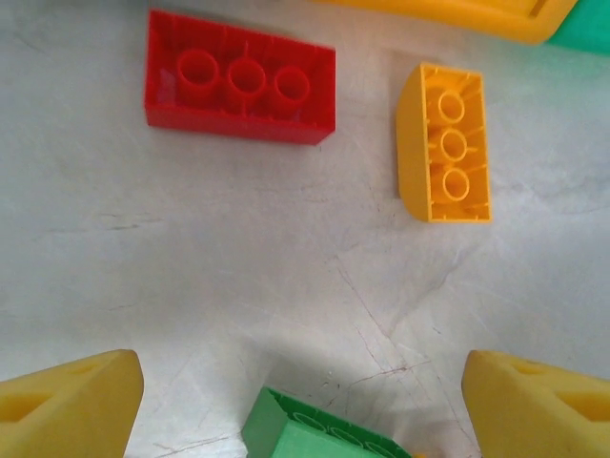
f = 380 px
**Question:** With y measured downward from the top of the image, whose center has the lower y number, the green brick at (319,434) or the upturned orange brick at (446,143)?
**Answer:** The upturned orange brick.

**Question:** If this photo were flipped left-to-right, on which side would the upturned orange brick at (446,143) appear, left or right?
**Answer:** Left.

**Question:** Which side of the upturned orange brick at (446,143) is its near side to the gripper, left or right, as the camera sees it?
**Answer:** Left.

